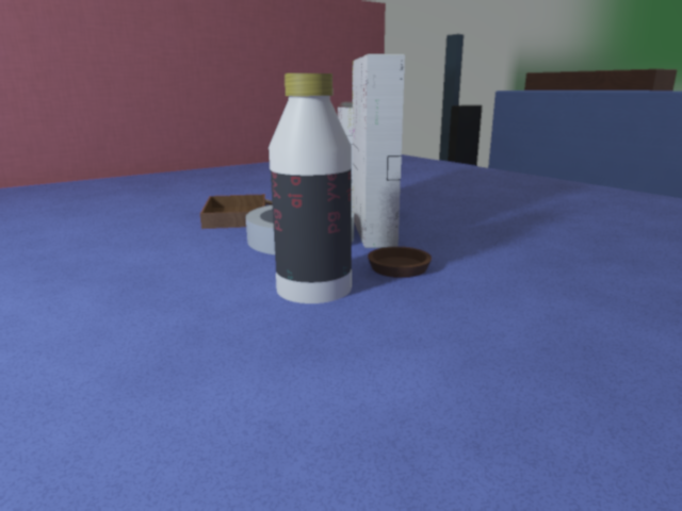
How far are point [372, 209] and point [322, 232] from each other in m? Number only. 0.123
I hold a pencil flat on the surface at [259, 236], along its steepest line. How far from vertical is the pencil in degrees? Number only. 0
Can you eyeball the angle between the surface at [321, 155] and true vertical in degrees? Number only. 1
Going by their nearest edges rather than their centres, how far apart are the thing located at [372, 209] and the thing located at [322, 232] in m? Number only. 0.071
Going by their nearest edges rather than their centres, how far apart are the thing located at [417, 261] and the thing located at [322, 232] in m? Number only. 0.025
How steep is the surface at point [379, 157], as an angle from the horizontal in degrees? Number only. 90
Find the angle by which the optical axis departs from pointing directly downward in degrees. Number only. 71
